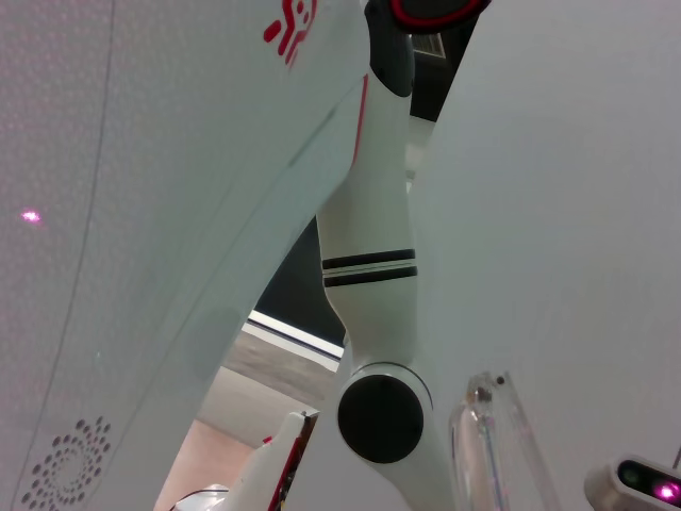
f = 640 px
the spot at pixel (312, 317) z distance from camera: 164.7 in
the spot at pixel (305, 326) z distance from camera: 164.8 in
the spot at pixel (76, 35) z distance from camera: 6.3 in
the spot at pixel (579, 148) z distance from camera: 29.6 in
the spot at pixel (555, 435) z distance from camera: 27.9 in
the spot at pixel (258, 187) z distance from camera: 10.7 in
